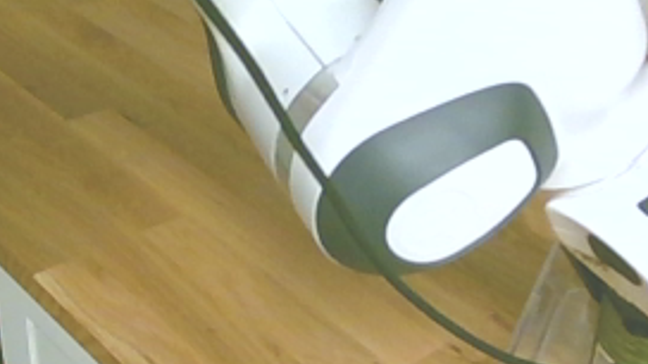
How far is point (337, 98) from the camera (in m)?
0.390
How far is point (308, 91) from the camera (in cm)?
40.5
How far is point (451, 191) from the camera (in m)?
0.380
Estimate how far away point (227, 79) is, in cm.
47.0
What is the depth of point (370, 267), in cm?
40.6
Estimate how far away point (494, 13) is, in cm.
35.9
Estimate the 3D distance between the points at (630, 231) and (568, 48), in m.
0.100
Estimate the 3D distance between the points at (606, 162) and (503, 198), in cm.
6.5
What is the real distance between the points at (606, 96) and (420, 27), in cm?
8.9
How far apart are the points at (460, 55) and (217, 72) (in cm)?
15.6
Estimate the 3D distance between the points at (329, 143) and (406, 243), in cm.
5.3
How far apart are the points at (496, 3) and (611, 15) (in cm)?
5.2
